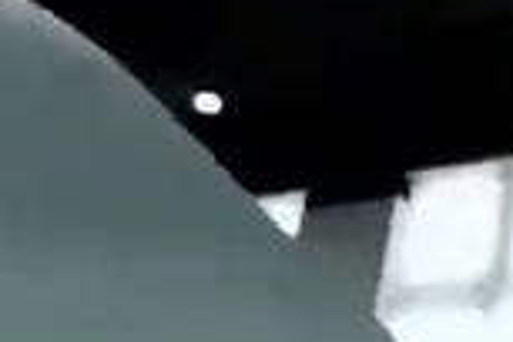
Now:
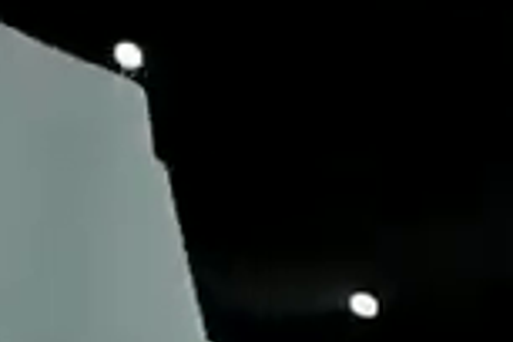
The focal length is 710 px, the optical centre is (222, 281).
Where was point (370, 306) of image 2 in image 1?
[214, 104]
